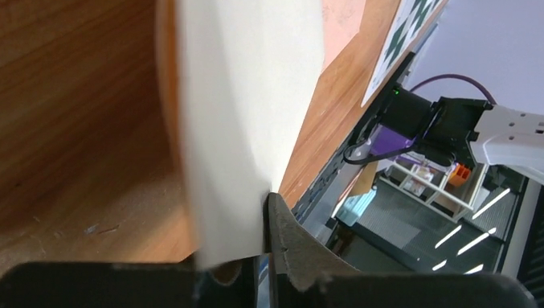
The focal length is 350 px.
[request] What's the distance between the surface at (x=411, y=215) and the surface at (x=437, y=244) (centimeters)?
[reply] 44.0 cm
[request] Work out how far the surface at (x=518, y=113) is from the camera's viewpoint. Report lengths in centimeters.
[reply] 42.2 cm
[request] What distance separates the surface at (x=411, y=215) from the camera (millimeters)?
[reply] 4312 mm
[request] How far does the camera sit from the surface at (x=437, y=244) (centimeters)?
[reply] 421.4 cm
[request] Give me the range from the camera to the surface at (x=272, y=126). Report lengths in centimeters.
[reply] 13.4 cm
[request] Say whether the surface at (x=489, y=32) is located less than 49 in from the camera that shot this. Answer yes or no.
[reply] yes
